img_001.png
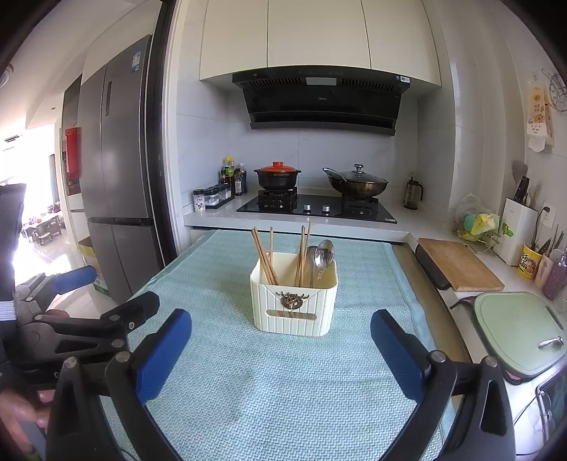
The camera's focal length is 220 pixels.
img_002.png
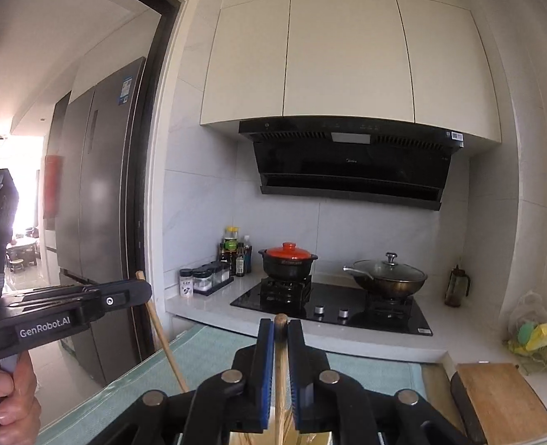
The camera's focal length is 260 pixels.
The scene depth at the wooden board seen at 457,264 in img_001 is 49.2 cm.
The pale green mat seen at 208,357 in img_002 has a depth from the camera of 65.0 cm.
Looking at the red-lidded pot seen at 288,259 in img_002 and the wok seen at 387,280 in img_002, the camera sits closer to the wok.
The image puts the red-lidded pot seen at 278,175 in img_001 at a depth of 105.3 cm.
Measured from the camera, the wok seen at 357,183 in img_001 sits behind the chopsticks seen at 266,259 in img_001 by 46.0 cm.
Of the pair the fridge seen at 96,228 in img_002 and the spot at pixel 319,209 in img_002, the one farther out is the spot at pixel 319,209 in img_002.
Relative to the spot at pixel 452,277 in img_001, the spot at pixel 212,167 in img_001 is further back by 75.2 cm.
